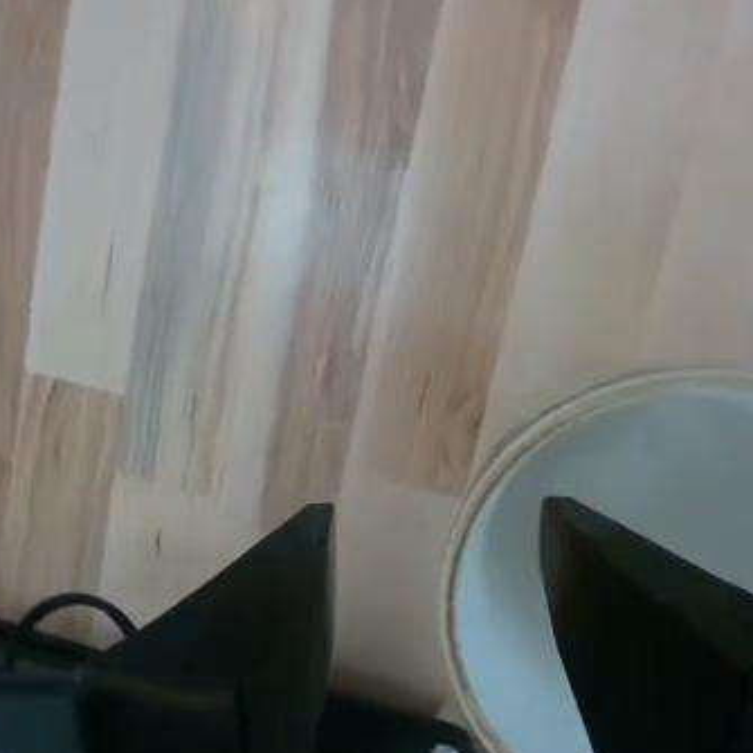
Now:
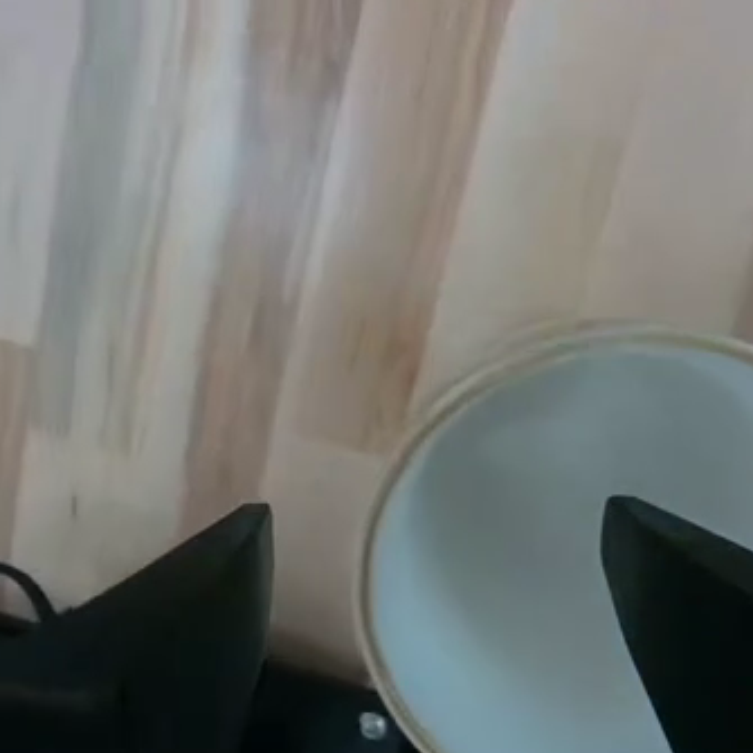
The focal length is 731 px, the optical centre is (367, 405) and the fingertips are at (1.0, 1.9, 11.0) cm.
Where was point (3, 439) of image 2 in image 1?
[93, 481]
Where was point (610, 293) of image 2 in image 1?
[666, 341]
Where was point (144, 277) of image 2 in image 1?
[225, 331]
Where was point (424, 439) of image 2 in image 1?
[502, 475]
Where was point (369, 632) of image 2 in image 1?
[455, 657]
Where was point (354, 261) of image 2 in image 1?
[419, 315]
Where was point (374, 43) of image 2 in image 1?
[437, 116]
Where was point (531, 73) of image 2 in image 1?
[584, 139]
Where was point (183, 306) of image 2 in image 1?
[260, 357]
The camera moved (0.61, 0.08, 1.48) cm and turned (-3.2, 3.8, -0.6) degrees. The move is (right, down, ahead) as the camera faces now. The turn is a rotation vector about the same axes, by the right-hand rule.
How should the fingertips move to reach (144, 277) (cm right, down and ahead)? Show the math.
In image 1: (225, 331)
Lens distortion: small
Corrected for the turn = (225, 331) rotated by (3.2, -3.8, 0.6) degrees = (174, 286)
Disparity in x = 174 - 144 = 30 px
Pixels from centre = 174 - 367 = -193 px
Depth = (focal length * move right - pixels from centre * move ahead) / disparity = (731 * 0.61 - (-193) * 1.48) / 30 = (445.91 - (-285.64)) / 30 = 731.55 / 30 = 24.4 cm
Right of the camera = (x - centre x) * depth / focal length = (144 - 367) * 24.4 / 731 = -7.4 cm
Down from the camera = (y - centre y) * depth / focal length = (277 - 405) * 24.4 / 731 = -4.3 cm
Offset = (right, down, depth) - fingertips = (-7.4, -4.3, 24.4) - (1.0, 1.9, 11.0) = (-8.4, -6.2, 13.4) cm
Between the fingers? no
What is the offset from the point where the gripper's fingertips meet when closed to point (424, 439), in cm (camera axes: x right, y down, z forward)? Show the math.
In image 1: (502, 475)
Lens distortion: small
Corrected for the turn = (502, 475) rotated by (3.2, -3.8, 0.6) degrees = (451, 435)
Disparity in x = 451 - 424 = 27 px
Pixels from centre = 451 - 367 = 84 px
Depth = (focal length * move right - pixels from centre * move ahead) / disparity = (731 * 0.61 - 84 * 1.48) / 27 = (445.91 - 124.32) / 27 = 321.59 / 27 = 11.9 cm
Right of the camera = (x - centre x) * depth / focal length = (424 - 367) * 11.9 / 731 = 0.9 cm
Down from the camera = (y - centre y) * depth / focal length = (439 - 405) * 11.9 / 731 = 0.6 cm
Offset = (right, down, depth) - fingertips = (0.9, 0.6, 11.9) - (1.0, 1.9, 11.0) = (-0.1, -1.3, 0.9) cm
Between the fingers? maybe
